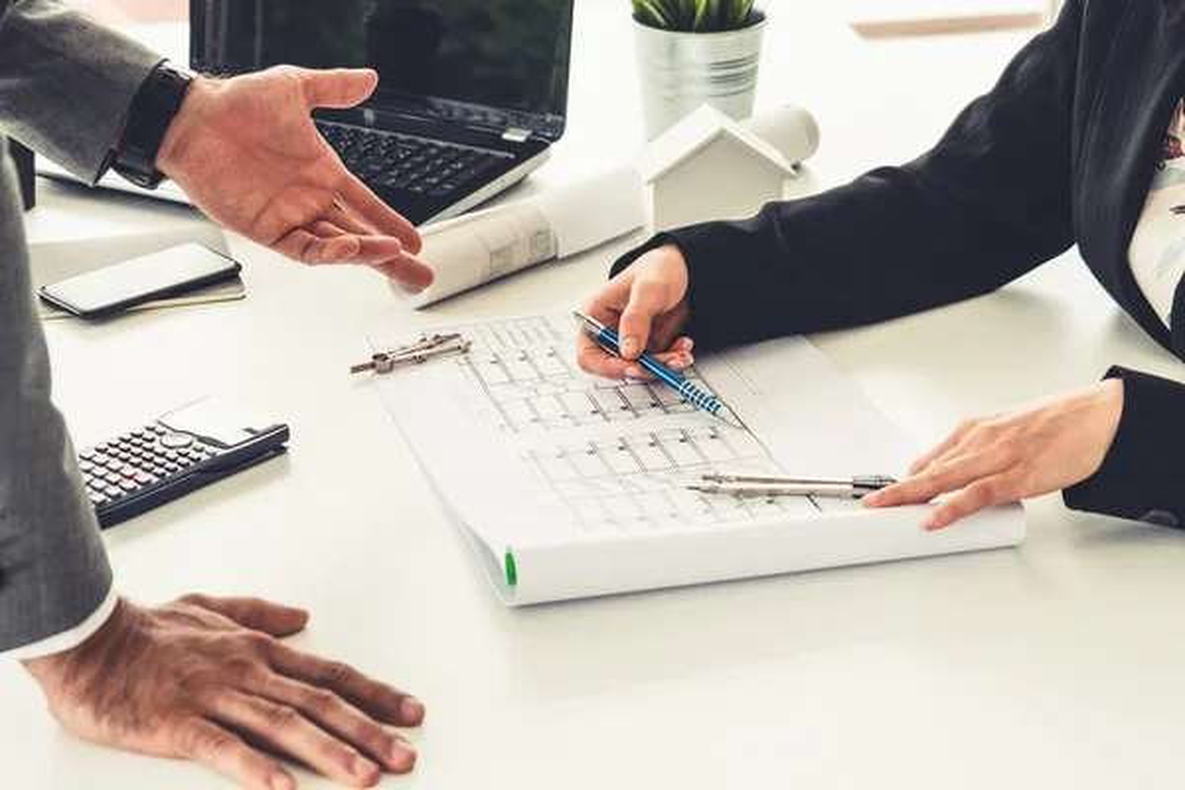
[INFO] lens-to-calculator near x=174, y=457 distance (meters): 1.62
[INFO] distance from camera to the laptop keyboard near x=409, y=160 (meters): 2.06
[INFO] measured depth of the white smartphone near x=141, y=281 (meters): 1.87
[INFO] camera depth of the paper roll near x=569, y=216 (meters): 1.94
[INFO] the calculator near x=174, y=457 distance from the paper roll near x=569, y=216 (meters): 0.46
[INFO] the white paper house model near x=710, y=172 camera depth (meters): 1.93
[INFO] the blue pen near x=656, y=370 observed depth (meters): 1.71
